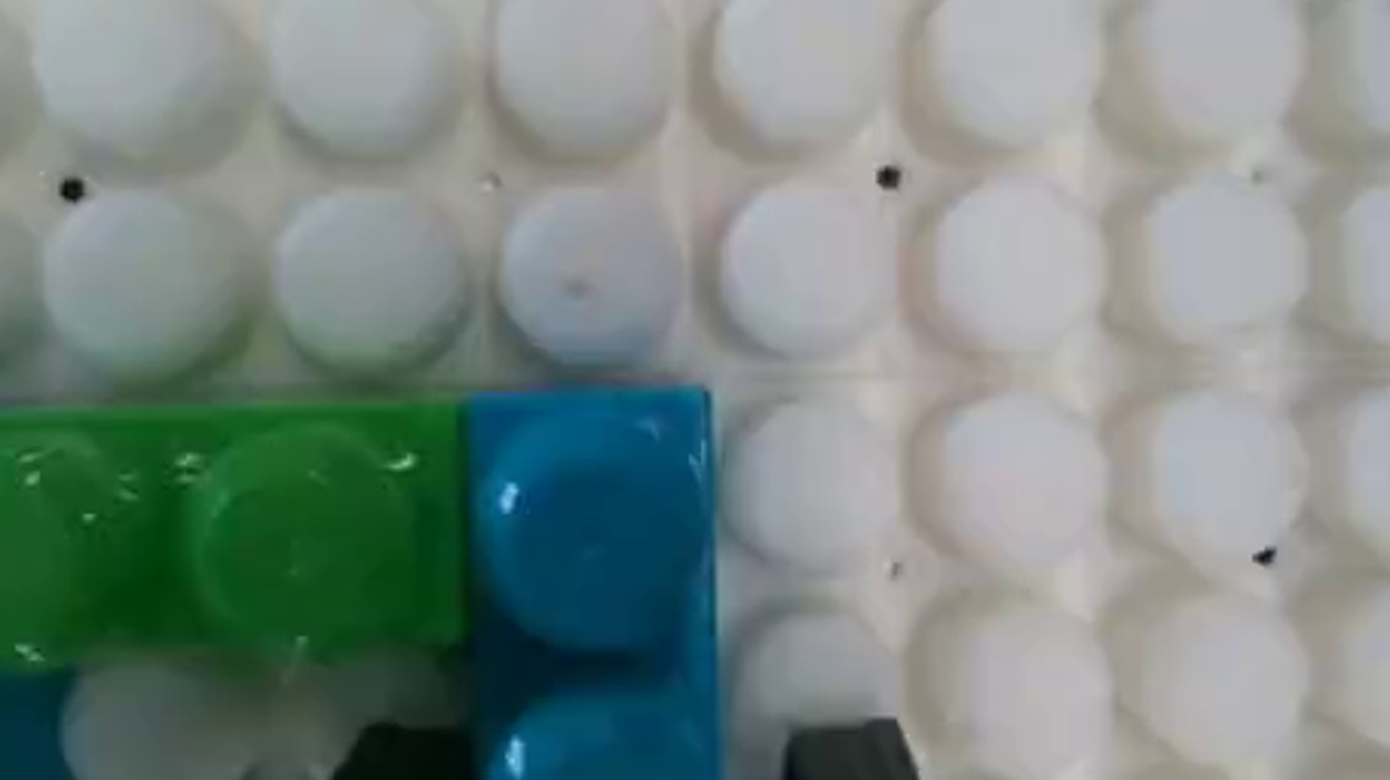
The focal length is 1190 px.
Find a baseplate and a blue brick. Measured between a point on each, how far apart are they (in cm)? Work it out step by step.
Baseplate: at (1039, 117), depth ≈ 17.5 cm
Blue brick: at (595, 729), depth ≈ 13.2 cm
Offset across the image ≈ 10.0 cm
Depth offset = 17.5 − 13.2 = 4.3 cm
Distance = √(offset across the image² + depth offset²) = √(10.0² + 4.3²) = 10.9 cm
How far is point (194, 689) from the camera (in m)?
0.167
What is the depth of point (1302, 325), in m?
0.189
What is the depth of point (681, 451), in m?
0.136
